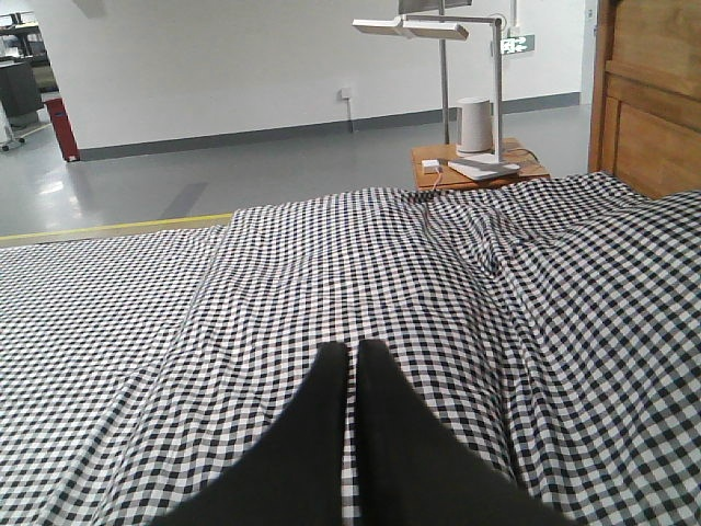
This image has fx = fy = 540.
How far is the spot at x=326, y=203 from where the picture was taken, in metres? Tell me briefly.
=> Relative to the camera, the spot at x=326, y=203 sits at a depth of 1.364 metres.
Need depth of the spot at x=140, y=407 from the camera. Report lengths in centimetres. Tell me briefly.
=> Looking through the camera, the spot at x=140, y=407 is about 85.7 centimetres away.
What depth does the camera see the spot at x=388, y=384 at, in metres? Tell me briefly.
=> The z-distance from the camera to the spot at x=388, y=384 is 0.099 metres.
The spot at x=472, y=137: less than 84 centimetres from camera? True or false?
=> False.
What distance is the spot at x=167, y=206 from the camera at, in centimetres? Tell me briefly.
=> The range from the camera to the spot at x=167, y=206 is 337.3 centimetres.
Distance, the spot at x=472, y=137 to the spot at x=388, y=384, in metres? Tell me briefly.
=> As the crow flies, the spot at x=472, y=137 to the spot at x=388, y=384 is 1.845 metres.
